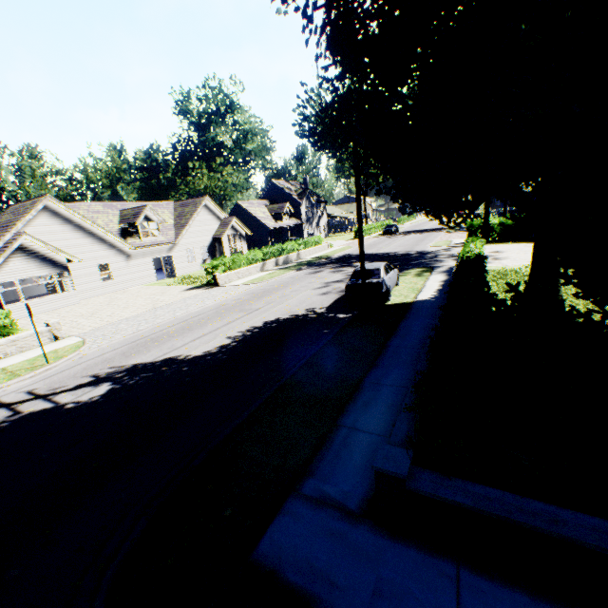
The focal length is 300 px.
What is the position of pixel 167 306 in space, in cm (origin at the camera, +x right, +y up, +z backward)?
(-827, -14, -1844)

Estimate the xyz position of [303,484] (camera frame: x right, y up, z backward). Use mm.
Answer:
(-8, -2903, -4902)

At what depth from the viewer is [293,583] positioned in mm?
3574

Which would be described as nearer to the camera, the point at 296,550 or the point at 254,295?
the point at 296,550

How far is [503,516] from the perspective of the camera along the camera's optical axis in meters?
3.40

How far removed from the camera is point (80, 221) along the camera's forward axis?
77.2ft

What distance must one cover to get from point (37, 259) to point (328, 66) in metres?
21.8

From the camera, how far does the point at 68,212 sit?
899 inches

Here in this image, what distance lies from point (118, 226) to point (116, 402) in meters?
25.2

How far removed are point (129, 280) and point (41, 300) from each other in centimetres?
704

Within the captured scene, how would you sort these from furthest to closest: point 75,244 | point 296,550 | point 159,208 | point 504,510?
point 159,208 > point 75,244 > point 296,550 > point 504,510

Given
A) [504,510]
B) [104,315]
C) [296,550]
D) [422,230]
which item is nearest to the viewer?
[504,510]

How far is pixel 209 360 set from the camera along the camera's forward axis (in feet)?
33.4

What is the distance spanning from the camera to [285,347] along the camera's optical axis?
34.7 ft

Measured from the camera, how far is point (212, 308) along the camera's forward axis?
16.8 metres

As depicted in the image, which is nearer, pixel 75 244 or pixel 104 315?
pixel 104 315

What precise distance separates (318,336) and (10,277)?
21.0 meters

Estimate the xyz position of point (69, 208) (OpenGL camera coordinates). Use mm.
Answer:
(-17308, 7057, -22469)

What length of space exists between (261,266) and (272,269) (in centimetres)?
105

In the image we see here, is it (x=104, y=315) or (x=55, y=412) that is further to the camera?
(x=104, y=315)

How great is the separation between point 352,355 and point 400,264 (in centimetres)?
1590

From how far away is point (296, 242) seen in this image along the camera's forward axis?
34.4 meters

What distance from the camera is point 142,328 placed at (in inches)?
575
